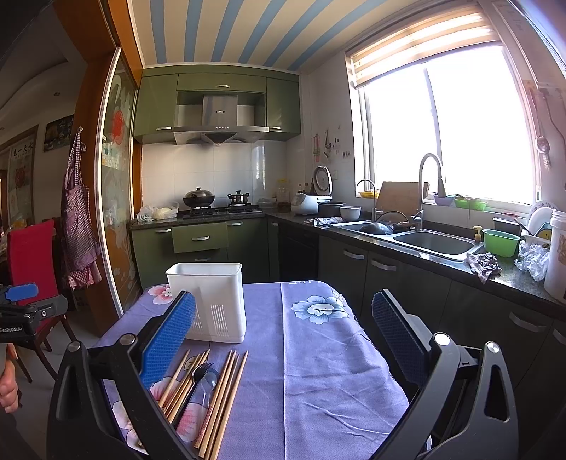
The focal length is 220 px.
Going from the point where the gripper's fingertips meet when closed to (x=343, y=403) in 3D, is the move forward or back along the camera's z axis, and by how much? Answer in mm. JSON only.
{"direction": "forward", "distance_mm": 111}

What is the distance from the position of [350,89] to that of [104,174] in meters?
2.04

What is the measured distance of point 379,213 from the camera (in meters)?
1.35

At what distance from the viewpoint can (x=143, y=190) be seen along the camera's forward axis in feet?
6.61

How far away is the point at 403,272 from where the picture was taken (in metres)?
0.69

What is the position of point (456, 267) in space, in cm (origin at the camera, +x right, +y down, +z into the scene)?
(52.3, 10.1, 49.1)

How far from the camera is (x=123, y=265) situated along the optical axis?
1.39 meters

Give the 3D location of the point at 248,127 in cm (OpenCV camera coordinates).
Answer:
(-30.9, -101.5, 189.5)

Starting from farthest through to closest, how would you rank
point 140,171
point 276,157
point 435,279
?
point 276,157
point 140,171
point 435,279

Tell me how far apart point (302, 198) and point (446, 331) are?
1390mm

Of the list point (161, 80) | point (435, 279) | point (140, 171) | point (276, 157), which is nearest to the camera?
point (435, 279)

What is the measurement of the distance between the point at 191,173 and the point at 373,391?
2436 millimetres

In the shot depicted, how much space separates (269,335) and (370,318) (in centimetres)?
63.6

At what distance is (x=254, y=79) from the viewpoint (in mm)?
1889

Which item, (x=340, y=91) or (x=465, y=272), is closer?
(x=465, y=272)

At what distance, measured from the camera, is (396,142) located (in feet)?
4.48

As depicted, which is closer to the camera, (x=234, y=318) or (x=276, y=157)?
(x=234, y=318)

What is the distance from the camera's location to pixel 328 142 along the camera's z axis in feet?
6.29

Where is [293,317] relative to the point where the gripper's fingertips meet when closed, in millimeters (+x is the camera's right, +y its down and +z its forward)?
(28, 163, 362)

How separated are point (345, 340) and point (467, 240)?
0.87m

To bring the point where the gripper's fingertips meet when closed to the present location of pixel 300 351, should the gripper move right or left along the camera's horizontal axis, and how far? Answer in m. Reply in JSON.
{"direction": "right", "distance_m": 0.036}

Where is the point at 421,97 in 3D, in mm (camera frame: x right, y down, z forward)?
(963, -939, 1043)

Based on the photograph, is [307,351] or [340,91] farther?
[340,91]

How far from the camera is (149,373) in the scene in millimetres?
61

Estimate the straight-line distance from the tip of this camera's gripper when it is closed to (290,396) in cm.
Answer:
24.9

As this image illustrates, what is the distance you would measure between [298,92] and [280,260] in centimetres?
186.7

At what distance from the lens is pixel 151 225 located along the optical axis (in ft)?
5.39
